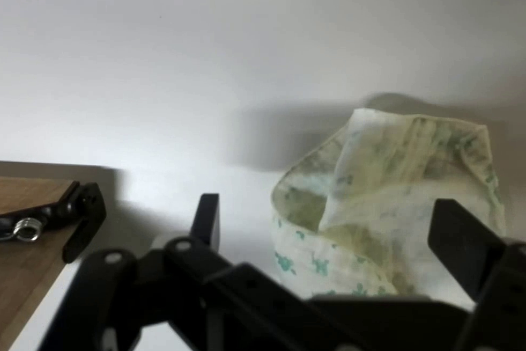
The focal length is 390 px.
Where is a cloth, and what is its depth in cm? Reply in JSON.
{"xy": [355, 195], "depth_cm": 20.3}
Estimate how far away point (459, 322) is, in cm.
8.8
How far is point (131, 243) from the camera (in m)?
0.233
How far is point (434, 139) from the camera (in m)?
0.204
